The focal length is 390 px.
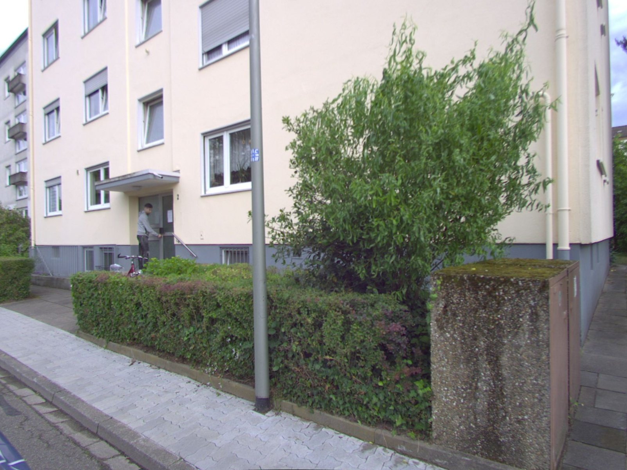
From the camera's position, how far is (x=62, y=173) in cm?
1347

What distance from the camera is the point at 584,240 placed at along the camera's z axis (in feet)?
14.4

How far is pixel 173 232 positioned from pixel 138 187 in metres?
1.58

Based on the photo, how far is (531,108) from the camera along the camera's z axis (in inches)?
120

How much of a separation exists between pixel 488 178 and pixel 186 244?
743 cm

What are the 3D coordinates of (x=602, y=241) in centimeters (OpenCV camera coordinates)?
(310, 6, 436)

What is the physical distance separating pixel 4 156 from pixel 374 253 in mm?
29866

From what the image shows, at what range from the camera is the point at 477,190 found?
8.88 ft

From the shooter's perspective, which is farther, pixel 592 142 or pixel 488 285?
pixel 592 142

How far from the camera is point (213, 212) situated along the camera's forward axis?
826cm

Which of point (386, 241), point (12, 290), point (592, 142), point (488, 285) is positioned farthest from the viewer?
point (12, 290)

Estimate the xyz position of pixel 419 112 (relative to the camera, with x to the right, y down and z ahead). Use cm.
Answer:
(71, -81, 269)

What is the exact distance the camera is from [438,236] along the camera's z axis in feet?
8.61

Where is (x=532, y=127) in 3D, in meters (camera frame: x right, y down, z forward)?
(1.67, -0.80, 3.06)

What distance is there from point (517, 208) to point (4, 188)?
1208 inches

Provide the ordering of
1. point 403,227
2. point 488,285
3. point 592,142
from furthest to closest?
point 592,142
point 488,285
point 403,227

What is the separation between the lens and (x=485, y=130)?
107 inches

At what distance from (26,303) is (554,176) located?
10.1 metres

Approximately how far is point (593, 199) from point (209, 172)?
685 cm

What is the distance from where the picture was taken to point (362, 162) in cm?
316

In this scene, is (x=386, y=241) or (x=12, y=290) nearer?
(x=386, y=241)

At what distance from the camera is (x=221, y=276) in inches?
204
